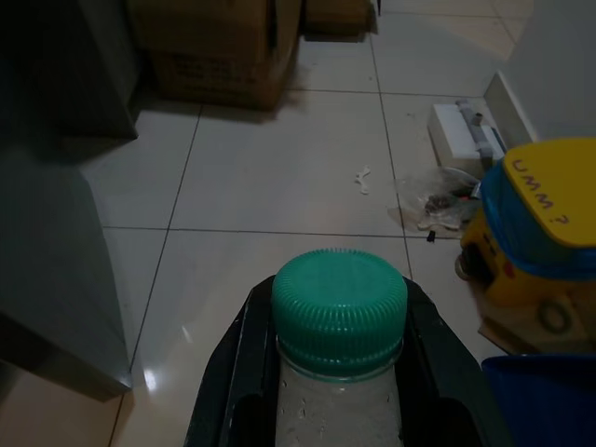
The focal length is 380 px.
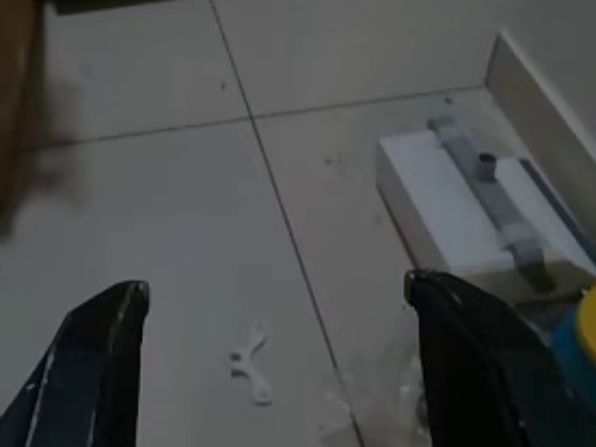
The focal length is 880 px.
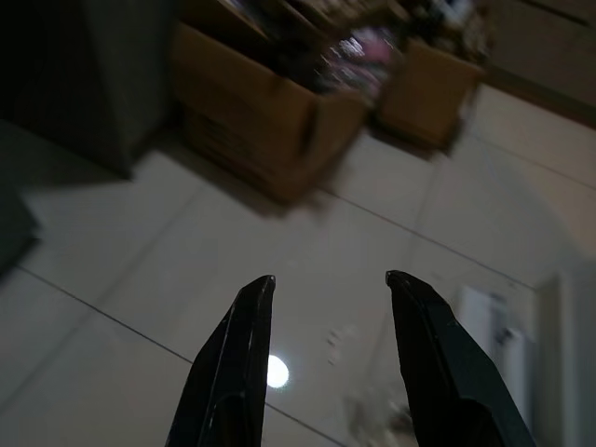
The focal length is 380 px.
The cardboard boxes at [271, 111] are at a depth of 79.6 centimetres.
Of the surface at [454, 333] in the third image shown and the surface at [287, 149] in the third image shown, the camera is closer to the surface at [454, 333] in the third image shown.
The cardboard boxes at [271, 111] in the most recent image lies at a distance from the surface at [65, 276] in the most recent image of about 56.3 centimetres.
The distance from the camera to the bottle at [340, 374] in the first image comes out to 6.9 centimetres.
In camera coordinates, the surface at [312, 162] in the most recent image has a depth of 90.7 centimetres.
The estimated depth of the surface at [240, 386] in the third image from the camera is 6.9 centimetres.
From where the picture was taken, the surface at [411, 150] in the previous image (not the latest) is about 106.3 centimetres away.
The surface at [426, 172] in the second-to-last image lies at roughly 103.7 centimetres from the camera.
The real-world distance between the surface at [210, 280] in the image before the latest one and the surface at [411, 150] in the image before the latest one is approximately 28.5 centimetres.
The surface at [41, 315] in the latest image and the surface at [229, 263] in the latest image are 38.8 centimetres apart.
